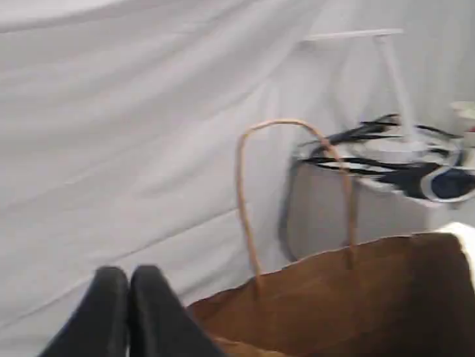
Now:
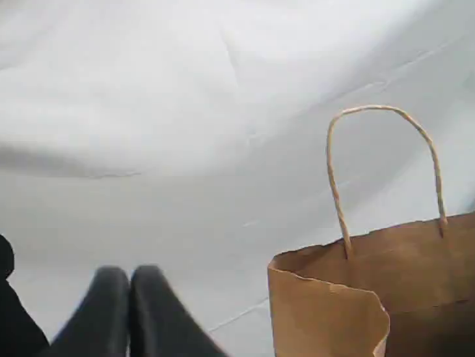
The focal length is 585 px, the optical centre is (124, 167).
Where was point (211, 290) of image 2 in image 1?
[45, 268]
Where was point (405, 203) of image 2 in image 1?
[226, 166]
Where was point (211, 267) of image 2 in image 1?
[46, 244]
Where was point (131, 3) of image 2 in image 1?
out of view
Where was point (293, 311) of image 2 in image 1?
out of view
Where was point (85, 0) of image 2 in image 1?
out of view
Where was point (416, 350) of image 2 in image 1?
out of view
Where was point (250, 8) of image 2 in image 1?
out of view
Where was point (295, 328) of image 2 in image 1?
out of view
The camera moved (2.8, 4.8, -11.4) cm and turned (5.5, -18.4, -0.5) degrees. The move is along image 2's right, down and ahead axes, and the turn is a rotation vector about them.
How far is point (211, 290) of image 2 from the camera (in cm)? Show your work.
Match in image 1: (45, 268)
Lens distortion: small
Without the rotation = (45, 268) rotated by (-5.5, 18.4, 0.5) degrees = (234, 329)
Shift in y = 329 - 290 = 39 px
Pixels from centre = 329 - 167 = 162 px
Depth = (focal length * move down - pixels from centre * move ahead) / shift = (585 * 4.8 - 162 * (-11.4)) / 39 = (2808 - (-1846.8)) / 39 = 4654.8 / 39 = 119.4 cm
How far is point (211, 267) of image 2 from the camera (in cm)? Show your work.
Match in image 1: (46, 244)
Lens distortion: small
Without the rotation = (46, 244) rotated by (-5.5, 18.4, 0.5) degrees = (235, 304)
Shift in y = 304 - 267 = 37 px
Pixels from centre = 304 - 167 = 137 px
Depth = (focal length * move down - pixels from centre * move ahead) / shift = (585 * 4.8 - 137 * (-11.4)) / 37 = (2808 - (-1561.8)) / 37 = 4369.8 / 37 = 118.1 cm
